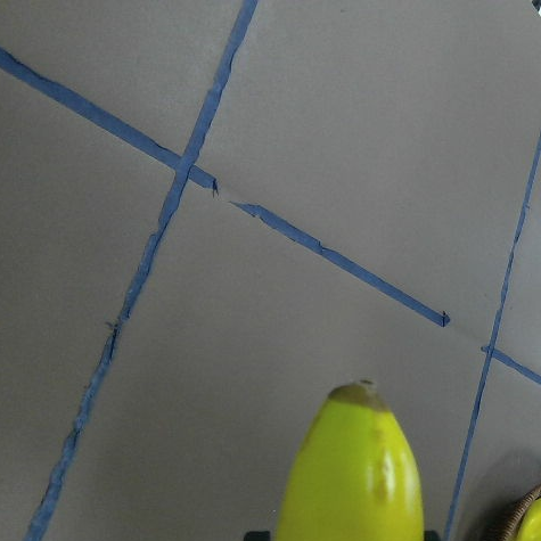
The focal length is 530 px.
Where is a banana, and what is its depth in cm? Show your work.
Location: (353, 486)
Edge pixels: (294, 463), (415, 463)
Span in pixels = 415 - 294 = 121 px
Actual span: about 3.5 cm
Depth = focal length * actual span / span in pixels = 530 * 3.5 / 121 = 15.3 cm
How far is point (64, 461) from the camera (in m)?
0.300
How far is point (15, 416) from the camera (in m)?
0.283
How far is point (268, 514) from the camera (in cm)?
39.3
